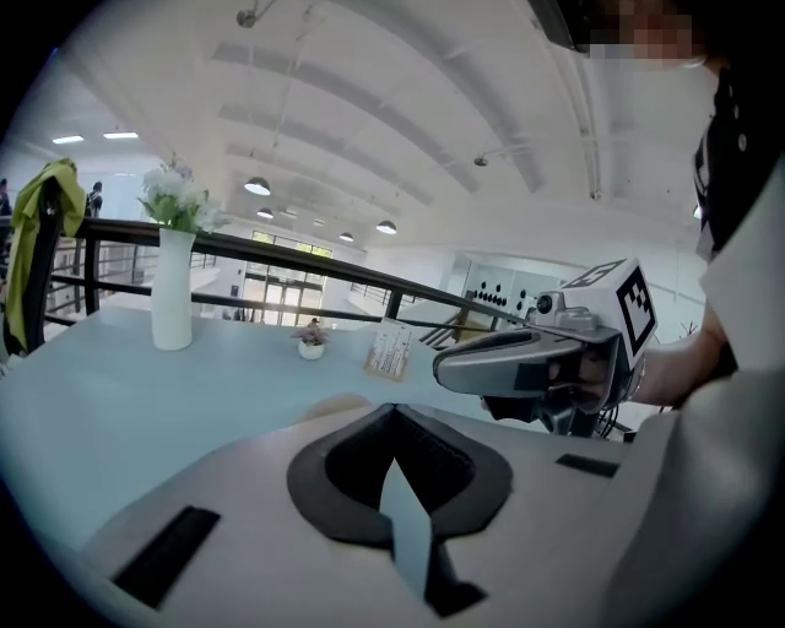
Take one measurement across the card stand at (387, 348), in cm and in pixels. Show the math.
True size ≈ 9.7 cm
Edge pixels: (372, 344), (409, 355)
Apparent size = √((409 − 372)² + (355 − 344)²) = 39 px
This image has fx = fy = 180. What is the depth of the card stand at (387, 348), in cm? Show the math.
Distance = focal length × true size ÷ apparent size = 180 × 9.7 ÷ 39 = 44.8 cm
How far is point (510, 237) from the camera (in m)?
3.369
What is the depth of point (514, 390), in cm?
10.5
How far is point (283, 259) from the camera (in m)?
0.602
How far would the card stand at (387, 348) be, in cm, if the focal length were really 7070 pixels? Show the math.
Distance = focal length × true size ÷ apparent size = 7070 × 9.7 ÷ 39 = 1758.4 cm
